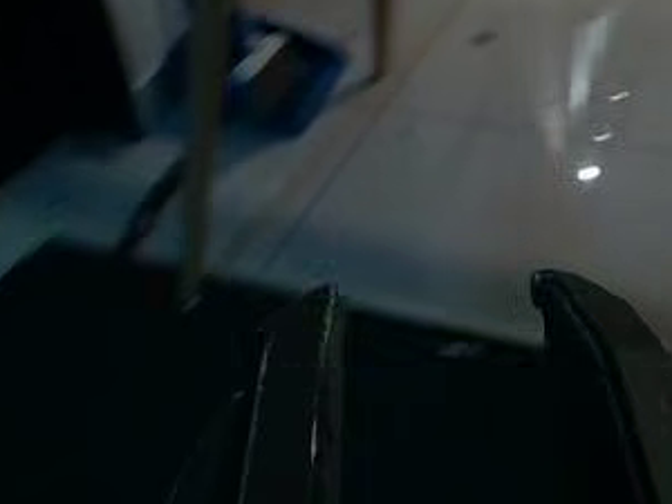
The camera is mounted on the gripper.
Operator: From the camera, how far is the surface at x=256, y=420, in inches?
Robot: Depth: 3.3 inches.
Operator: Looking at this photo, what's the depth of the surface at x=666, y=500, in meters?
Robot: Close to 0.073 meters.
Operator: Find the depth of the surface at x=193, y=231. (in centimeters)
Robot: It's 114.8 centimeters away.
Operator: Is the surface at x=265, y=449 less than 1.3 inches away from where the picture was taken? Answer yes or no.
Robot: no
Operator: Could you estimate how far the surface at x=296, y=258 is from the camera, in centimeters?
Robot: 126.9 centimeters, roughly.
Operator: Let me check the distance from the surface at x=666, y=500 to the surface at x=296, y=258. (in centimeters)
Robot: About 119.9 centimeters apart.
